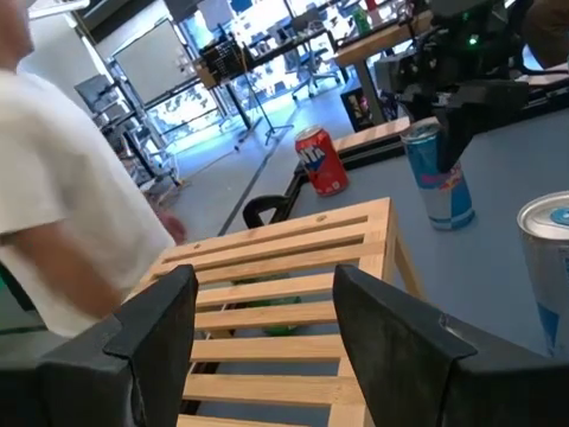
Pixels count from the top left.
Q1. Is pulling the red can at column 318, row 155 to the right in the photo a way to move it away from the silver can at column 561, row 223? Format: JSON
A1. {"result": "no"}

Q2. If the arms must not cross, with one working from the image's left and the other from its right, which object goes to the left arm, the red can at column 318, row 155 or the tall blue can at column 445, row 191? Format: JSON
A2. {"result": "the red can"}

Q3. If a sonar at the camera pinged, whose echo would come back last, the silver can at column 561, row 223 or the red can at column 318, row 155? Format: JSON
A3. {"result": "the red can"}

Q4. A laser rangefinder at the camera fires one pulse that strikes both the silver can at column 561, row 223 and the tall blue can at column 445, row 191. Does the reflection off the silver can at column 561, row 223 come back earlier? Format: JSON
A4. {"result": "yes"}

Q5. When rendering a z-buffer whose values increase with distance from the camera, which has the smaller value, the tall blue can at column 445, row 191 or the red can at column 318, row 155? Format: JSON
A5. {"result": "the tall blue can"}

